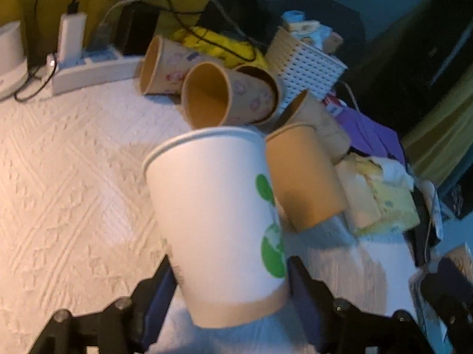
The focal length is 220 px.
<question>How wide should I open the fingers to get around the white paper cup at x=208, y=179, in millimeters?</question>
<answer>52 millimeters</answer>
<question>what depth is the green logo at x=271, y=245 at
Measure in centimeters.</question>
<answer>9.3 centimeters</answer>
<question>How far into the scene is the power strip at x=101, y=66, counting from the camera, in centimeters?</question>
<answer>18.8 centimeters</answer>
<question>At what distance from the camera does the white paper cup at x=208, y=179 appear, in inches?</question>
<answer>3.4 inches</answer>
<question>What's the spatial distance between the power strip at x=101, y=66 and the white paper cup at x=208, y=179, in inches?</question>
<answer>8.9 inches</answer>
